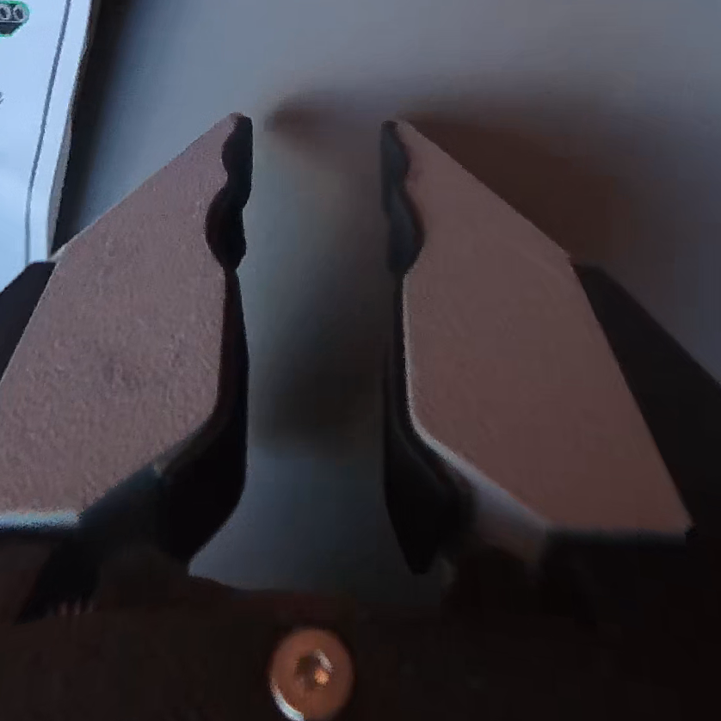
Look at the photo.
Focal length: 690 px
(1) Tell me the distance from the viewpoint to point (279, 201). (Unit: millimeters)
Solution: 150 millimeters
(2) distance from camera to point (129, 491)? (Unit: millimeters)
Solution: 70 millimeters
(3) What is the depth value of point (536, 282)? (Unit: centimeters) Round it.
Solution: 9 centimeters
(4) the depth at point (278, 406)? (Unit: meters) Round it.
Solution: 0.15 meters
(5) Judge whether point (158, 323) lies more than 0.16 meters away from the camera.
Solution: no
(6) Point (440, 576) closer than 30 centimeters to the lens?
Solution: yes
